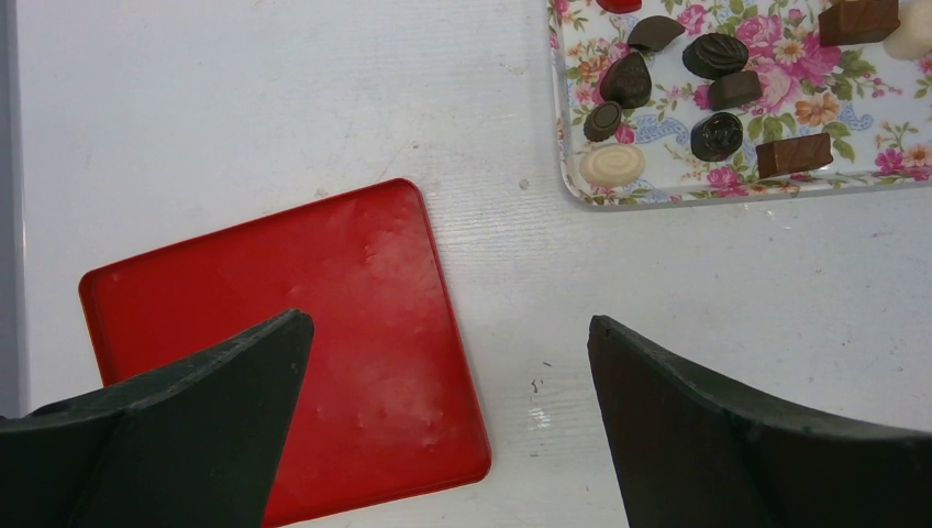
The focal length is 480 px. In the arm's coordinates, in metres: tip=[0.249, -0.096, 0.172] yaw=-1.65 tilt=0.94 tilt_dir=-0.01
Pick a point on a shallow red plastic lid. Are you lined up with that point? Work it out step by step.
Shallow red plastic lid: pixel (334, 259)
Going straight down, the gripper lands at: (479, 307)
Error right in the image ≈ -0.097 m
Error up in the image ≈ 0.031 m
Image right, in the arm's axes = (cos(yaw), sin(yaw)) = (cos(-1.65), sin(-1.65)) = (-0.079, -0.997)
Image up, in the arm's axes = (-sin(yaw), cos(yaw)) = (0.997, -0.079)
Move = error right · image right + error up · image up = -0.097 · (-0.079, -0.997) + 0.031 · (0.997, -0.079) = (0.039, 0.094) m
Goal = tip + move = (0.249, -0.096) + (0.039, 0.094) = (0.288, -0.002) m
Length of the move = √(0.039² + 0.094²) = 0.102 m
Lined up (within 0.02 m)? 0.102 ≥ 0.02, so no
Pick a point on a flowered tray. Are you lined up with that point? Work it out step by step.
Flowered tray: pixel (845, 92)
Going straight down, the gripper lands at: (479, 307)
Error right in the image ≈ 0.223 m
Error up in the image ≈ 0.134 m
Image right, in the arm's axes = (cos(yaw), sin(yaw)) = (cos(-1.65), sin(-1.65)) = (-0.079, -0.997)
Image up, in the arm's axes = (-sin(yaw), cos(yaw)) = (0.997, -0.079)
Move = error right · image right + error up · image up = 0.223 · (-0.079, -0.997) + 0.134 · (0.997, -0.079) = (0.116, -0.233) m
Goal = tip + move = (0.249, -0.096) + (0.116, -0.233) = (0.365, -0.329) m
Length of the move = √(0.116² + (-0.233)²) = 0.260 m
Lined up (within 0.02 m)? 0.260 ≥ 0.02, so no
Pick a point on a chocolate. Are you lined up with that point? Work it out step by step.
Chocolate: pixel (797, 154)
Going straight down, the gripper lands at: (479, 307)
Error right in the image ≈ 0.188 m
Error up in the image ≈ 0.093 m
Image right, in the arm's axes = (cos(yaw), sin(yaw)) = (cos(-1.65), sin(-1.65)) = (-0.079, -0.997)
Image up, in the arm's axes = (-sin(yaw), cos(yaw)) = (0.997, -0.079)
Move = error right · image right + error up · image up = 0.188 · (-0.079, -0.997) + 0.093 · (0.997, -0.079) = (0.078, -0.195) m
Goal = tip + move = (0.249, -0.096) + (0.078, -0.195) = (0.327, -0.291) m
Length of the move = √(0.078² + (-0.195)²) = 0.210 m
Lined up (within 0.02 m)? 0.210 ≥ 0.02, so no
